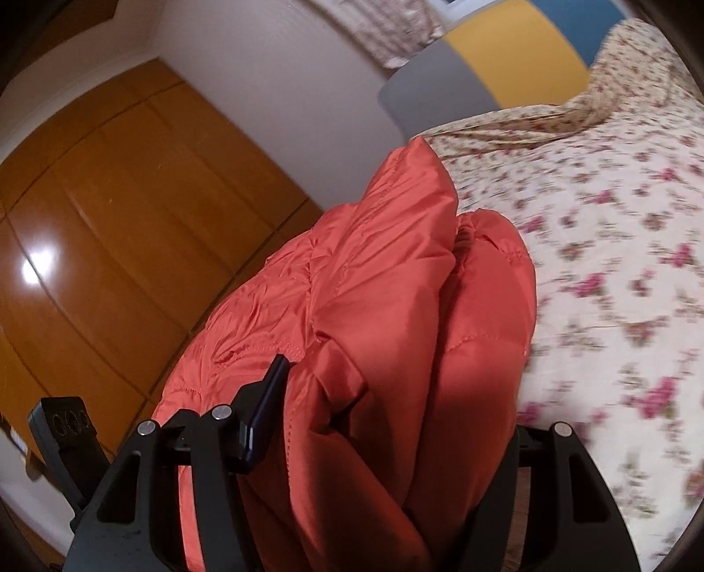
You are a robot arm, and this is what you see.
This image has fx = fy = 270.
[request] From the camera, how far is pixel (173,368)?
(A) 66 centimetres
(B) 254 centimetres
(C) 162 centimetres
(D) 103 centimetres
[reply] (D) 103 centimetres
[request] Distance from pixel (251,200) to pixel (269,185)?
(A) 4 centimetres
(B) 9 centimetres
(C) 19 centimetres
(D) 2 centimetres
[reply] (C) 19 centimetres
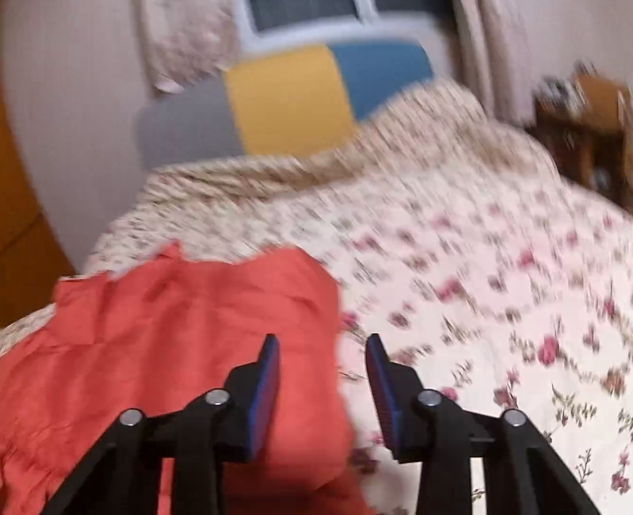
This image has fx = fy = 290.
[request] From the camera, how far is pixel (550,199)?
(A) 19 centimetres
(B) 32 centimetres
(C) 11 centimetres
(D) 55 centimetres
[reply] (B) 32 centimetres
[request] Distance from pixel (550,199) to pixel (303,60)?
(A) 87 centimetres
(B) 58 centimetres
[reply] (A) 87 centimetres
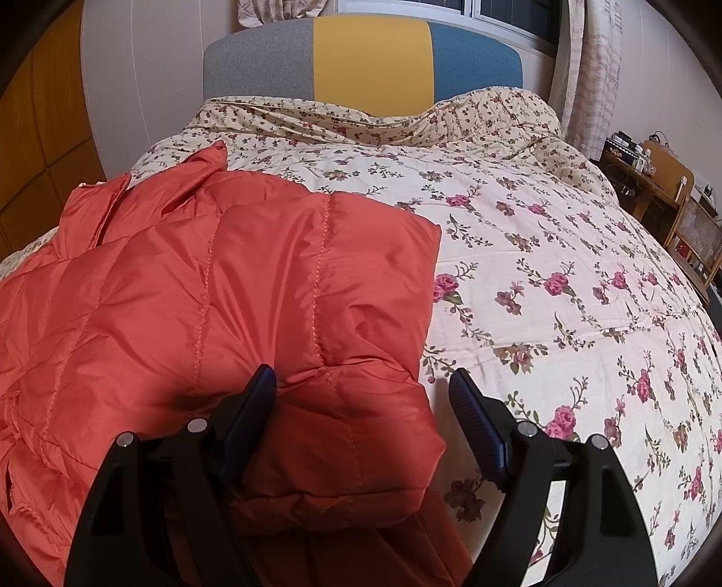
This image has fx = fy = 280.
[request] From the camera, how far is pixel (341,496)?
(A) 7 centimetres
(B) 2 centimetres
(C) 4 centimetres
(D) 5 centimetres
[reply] (A) 7 centimetres
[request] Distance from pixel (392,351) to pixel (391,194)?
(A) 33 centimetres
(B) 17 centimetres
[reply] (B) 17 centimetres
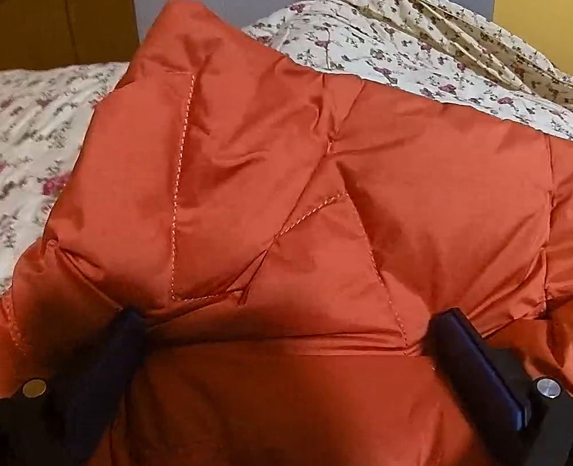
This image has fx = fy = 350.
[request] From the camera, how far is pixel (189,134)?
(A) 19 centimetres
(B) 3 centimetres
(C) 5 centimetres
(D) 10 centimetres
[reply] (D) 10 centimetres
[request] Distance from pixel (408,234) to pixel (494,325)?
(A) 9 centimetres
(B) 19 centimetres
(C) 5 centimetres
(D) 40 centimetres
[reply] (C) 5 centimetres
